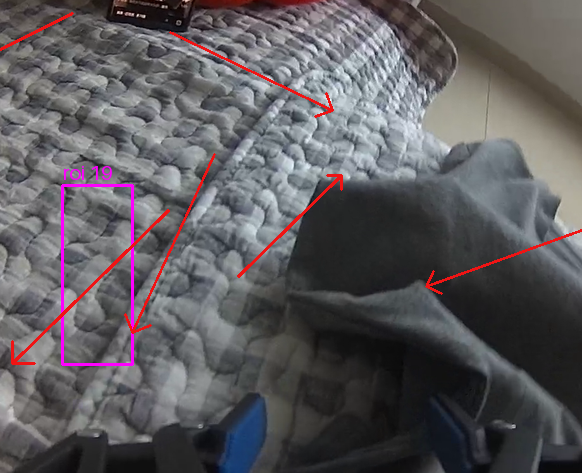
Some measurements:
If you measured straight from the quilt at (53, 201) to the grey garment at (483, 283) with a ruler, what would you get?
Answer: 21.0 cm
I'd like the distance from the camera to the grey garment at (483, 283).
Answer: 20.3 cm
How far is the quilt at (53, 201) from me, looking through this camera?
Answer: 21.5 cm
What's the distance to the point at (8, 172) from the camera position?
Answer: 22.0 cm
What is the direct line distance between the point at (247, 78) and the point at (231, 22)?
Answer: 10.1 cm
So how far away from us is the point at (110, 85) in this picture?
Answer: 28.4 cm
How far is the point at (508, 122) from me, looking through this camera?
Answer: 145.8 cm
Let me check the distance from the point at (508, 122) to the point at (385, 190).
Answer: 147.4 cm
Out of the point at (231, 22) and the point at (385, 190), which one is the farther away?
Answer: the point at (231, 22)
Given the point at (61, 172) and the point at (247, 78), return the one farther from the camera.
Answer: the point at (247, 78)
